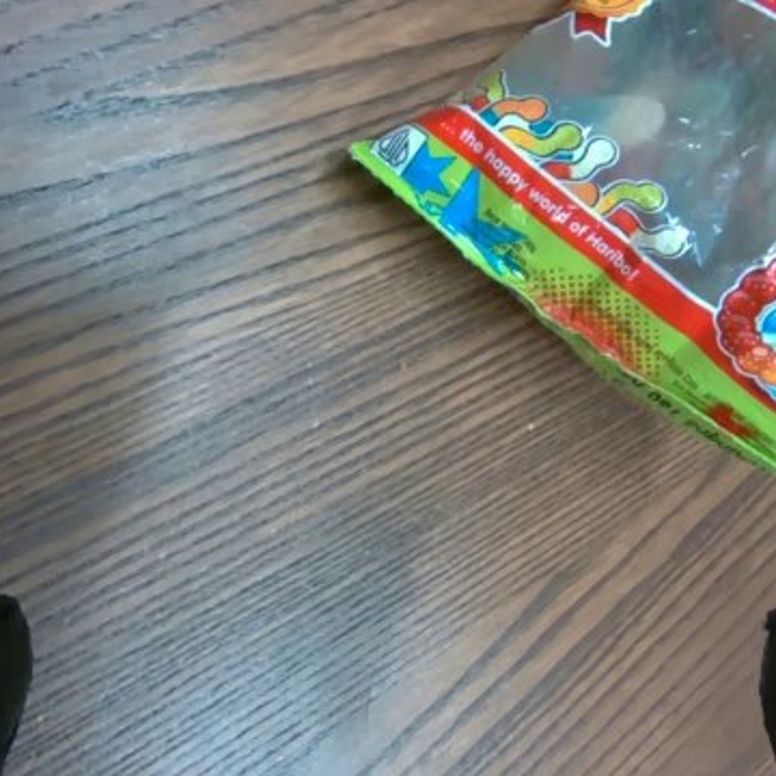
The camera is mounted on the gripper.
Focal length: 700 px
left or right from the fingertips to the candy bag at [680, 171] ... Right
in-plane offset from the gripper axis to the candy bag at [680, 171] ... 6.7 centimeters right / 4.7 centimeters up
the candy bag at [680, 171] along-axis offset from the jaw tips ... 9.4 centimeters
